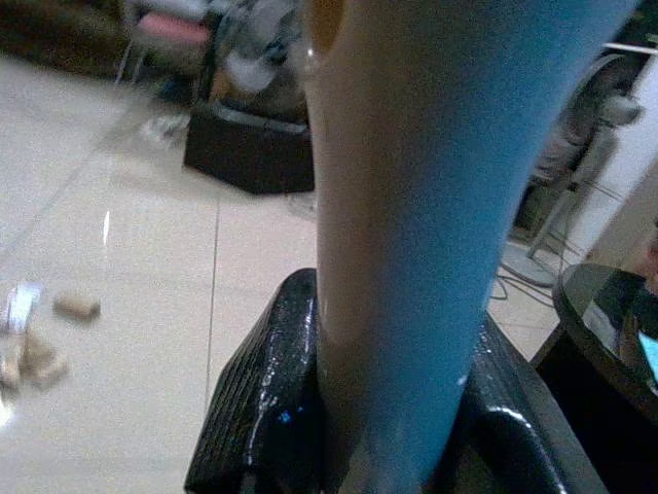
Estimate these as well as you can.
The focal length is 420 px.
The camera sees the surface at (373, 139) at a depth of 2.3 inches.
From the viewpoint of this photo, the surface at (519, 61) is 2.0 inches away.
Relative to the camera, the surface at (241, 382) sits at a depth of 2.4 inches.
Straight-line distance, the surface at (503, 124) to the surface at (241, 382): 2.0 inches.
